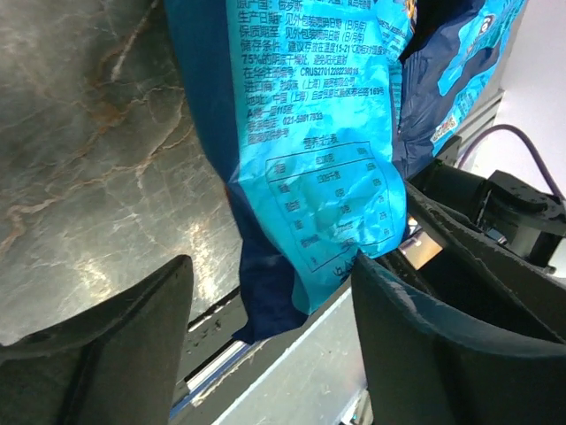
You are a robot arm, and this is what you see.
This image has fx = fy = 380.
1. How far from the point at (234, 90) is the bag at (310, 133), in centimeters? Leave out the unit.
3.3
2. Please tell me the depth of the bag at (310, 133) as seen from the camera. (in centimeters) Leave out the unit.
13.2
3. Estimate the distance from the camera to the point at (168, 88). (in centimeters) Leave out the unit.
15.4
